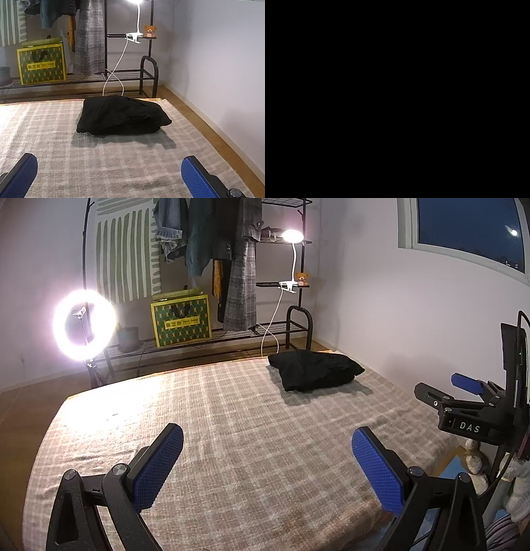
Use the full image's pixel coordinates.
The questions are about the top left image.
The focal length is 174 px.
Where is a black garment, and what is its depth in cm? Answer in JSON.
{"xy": [122, 115], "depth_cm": 53.7}
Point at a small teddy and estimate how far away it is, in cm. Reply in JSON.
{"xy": [150, 31], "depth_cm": 120.8}
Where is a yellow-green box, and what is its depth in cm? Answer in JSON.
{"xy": [41, 62], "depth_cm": 111.3}
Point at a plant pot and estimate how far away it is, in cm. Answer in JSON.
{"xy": [1, 75], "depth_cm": 116.3}
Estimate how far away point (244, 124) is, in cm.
82.0
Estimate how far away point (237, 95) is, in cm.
88.7
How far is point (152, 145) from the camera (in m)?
0.47
